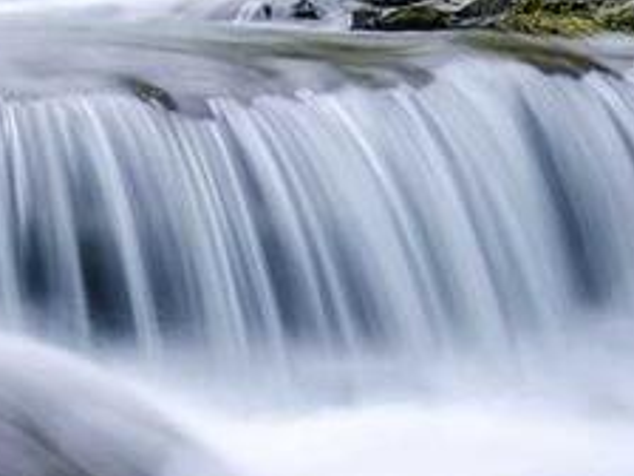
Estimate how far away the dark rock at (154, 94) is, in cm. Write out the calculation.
Edge pixels: (121, 80), (179, 105)
Real size ≈ 19.9 cm
Size in the image = sqrt((179 - 121)^2 + (105 - 80)^2) = 63 px
Focal length ≈ 1640 px
Depth = focal length * real size / size in the image = 1640 * 19.9 / 63 = 518.0 cm
